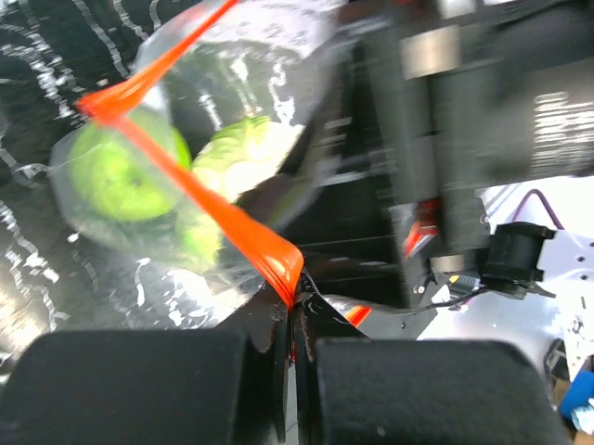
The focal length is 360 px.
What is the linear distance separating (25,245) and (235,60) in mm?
238

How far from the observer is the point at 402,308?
13.2 cm

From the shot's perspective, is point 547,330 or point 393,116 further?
point 547,330

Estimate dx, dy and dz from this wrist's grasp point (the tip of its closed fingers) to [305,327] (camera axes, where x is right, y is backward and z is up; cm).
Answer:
(0.4, 6.6, -0.4)

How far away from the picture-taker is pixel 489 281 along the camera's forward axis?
0.446m

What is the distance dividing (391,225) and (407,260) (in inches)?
0.62

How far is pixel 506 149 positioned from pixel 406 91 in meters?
0.042

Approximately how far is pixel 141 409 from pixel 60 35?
334mm

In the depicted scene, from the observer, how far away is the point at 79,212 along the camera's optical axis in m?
0.273

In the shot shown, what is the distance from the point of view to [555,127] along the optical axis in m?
0.100

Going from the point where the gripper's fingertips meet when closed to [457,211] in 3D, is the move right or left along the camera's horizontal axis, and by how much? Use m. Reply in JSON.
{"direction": "right", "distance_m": 0.053}

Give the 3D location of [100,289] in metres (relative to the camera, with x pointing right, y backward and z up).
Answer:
(-0.165, -0.299, -0.053)

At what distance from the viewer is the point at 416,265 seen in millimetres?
127

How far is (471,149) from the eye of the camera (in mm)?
102

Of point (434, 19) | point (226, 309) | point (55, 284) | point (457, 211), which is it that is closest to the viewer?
point (434, 19)

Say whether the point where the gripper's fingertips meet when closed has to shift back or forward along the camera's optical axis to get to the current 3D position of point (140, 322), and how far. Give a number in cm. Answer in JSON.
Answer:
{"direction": "forward", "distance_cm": 16.9}

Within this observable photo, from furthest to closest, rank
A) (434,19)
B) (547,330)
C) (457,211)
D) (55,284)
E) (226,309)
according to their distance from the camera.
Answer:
(547,330), (226,309), (55,284), (457,211), (434,19)

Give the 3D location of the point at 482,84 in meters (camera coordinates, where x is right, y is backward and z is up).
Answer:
(0.048, -0.094, 0.037)

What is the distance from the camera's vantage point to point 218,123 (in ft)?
1.115

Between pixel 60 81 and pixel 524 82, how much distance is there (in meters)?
0.308

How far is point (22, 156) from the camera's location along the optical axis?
264 millimetres

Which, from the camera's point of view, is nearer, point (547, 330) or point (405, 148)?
point (405, 148)

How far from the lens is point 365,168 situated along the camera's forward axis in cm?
10.3

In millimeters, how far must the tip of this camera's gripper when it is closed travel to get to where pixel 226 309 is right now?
232

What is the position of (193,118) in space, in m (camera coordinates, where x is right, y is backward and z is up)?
(-0.095, -0.328, 0.098)

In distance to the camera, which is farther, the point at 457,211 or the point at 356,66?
the point at 457,211
